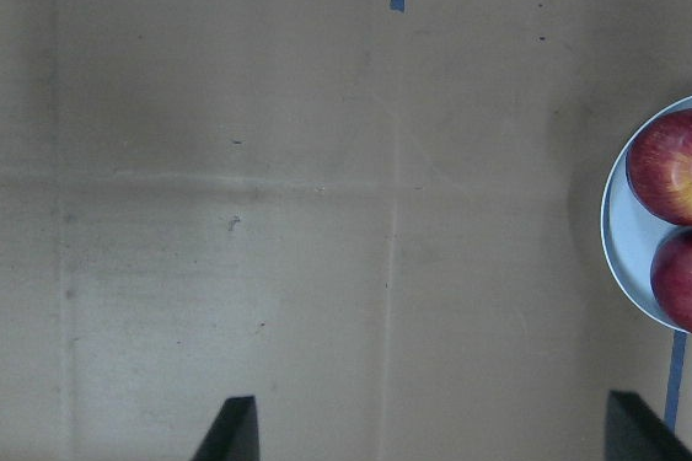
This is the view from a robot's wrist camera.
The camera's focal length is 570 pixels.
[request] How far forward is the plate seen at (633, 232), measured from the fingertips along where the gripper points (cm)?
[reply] 27.2
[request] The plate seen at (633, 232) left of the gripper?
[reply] nope
